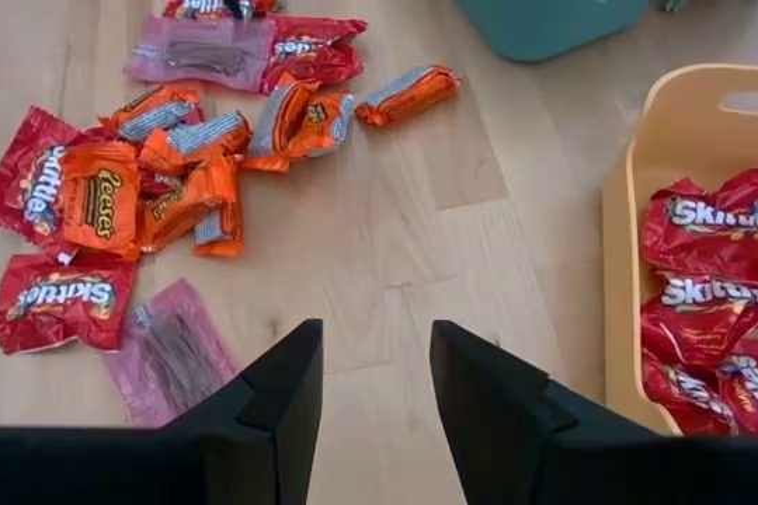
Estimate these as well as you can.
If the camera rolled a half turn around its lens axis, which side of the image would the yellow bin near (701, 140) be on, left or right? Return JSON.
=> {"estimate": "left"}
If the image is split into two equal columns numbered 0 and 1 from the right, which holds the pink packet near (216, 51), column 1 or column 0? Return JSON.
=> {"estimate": "column 1"}
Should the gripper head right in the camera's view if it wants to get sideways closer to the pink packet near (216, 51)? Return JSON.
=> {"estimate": "no"}
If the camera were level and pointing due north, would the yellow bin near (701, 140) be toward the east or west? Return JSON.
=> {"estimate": "east"}
